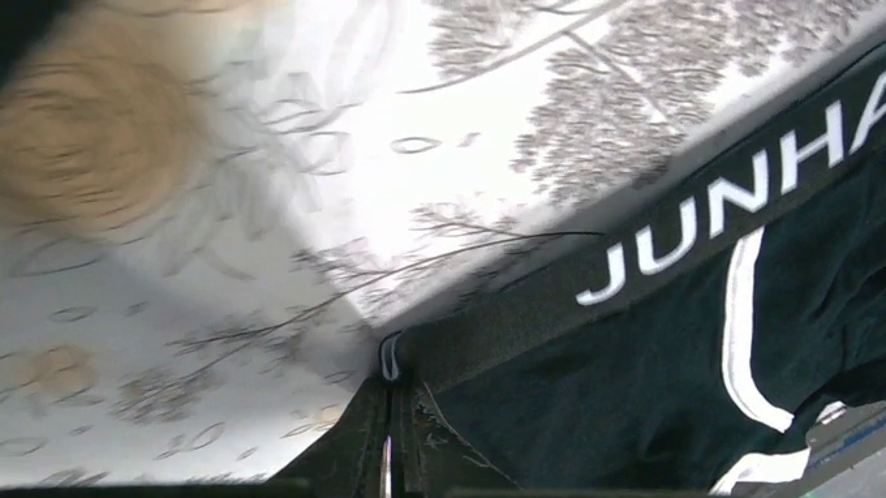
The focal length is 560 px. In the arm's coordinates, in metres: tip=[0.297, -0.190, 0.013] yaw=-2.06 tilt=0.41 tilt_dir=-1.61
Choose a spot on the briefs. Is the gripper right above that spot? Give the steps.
Briefs: at (632, 378)
Spot straight below the gripper: (393, 382)
Error right in the image ≈ 0.081 m
Error up in the image ≈ -0.022 m
Image right, in the arm's axes = (cos(yaw), sin(yaw)) = (cos(-2.06), sin(-2.06)) = (-0.470, -0.883)
Image up, in the arm's axes = (-sin(yaw), cos(yaw)) = (0.883, -0.470)
Move = error right * image right + error up * image up = 0.081 * (-0.470, -0.883) + (-0.022) * (0.883, -0.470) = (-0.057, -0.061) m
New position = tip + move = (0.297, -0.190) + (-0.057, -0.061) = (0.240, -0.251) m
Distance to move = sqrt((-0.057)^2 + (-0.061)^2) = 0.083 m
Lined up (within 0.02 m)? 0.083 >= 0.02, so no
